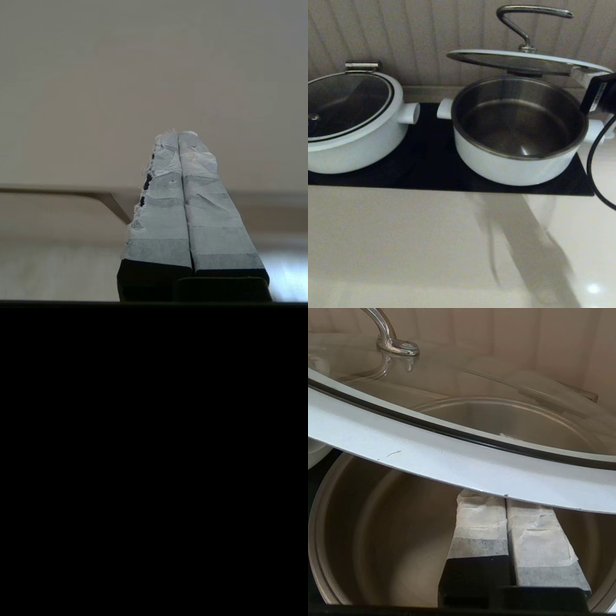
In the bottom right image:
how far away is pixel (394, 509) from the camera in this shot Approximately 0.383 m.
What's the straight distance from pixel (454, 338) over to pixel (521, 352)? Approximately 0.126 m.
How far into the scene is pixel (521, 352), counting from the camera? Approximately 0.446 m.
How far into the scene is pixel (613, 330), counting from the camera? Approximately 0.358 m.
Let me know the depth of pixel (454, 338). Approximately 0.491 m.
Find the distance between pixel (613, 330) and pixel (585, 352). Approximately 0.047 m.
Need depth of pixel (387, 492) from the camera. Approximately 0.393 m.
Is the separation between pixel (419, 540) and the camera under 0.6 m? Yes.
